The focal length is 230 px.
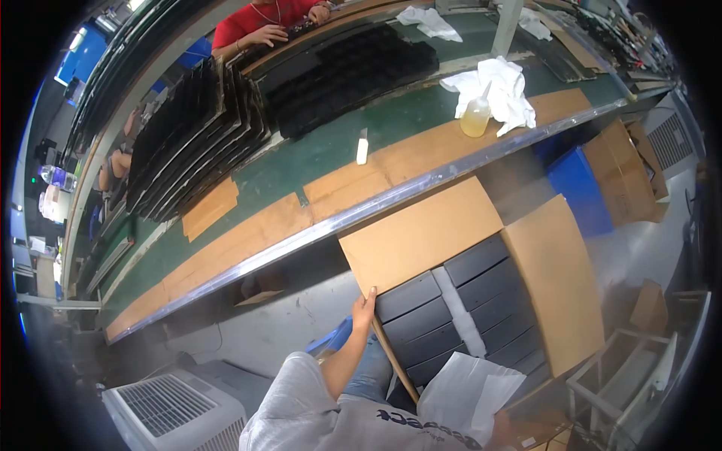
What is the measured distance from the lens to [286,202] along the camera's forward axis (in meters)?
0.559

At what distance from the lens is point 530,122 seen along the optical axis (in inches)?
18.06

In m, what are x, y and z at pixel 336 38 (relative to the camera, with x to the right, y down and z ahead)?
(-0.101, -0.678, 0.587)

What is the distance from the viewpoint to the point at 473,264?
1.760 ft

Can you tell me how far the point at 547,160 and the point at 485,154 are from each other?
0.997m

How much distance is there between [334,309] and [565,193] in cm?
152.0

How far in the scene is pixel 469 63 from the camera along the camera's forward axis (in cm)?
52.1

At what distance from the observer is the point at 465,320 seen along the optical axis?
0.529m

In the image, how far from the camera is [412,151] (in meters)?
0.518

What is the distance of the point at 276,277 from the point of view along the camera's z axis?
4.038ft

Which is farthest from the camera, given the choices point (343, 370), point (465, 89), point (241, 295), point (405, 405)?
point (241, 295)

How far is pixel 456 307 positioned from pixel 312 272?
90.2 cm

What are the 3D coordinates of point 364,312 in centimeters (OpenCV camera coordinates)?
(-0.4, 19.1, 52.9)

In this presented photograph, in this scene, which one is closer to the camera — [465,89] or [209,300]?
[465,89]

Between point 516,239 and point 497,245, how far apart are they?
54 mm

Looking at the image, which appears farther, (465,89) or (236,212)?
(236,212)

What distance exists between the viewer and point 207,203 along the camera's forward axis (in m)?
0.610

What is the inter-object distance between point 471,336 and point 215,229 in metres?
0.791

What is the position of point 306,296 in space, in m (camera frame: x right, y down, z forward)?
(-0.349, 0.382, 1.309)

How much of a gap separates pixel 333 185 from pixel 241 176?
0.985 feet

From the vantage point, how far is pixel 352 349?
429mm

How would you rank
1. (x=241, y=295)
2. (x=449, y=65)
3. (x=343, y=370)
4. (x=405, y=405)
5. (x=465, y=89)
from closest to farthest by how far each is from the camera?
(x=343, y=370), (x=465, y=89), (x=449, y=65), (x=405, y=405), (x=241, y=295)

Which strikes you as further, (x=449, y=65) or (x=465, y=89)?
(x=449, y=65)
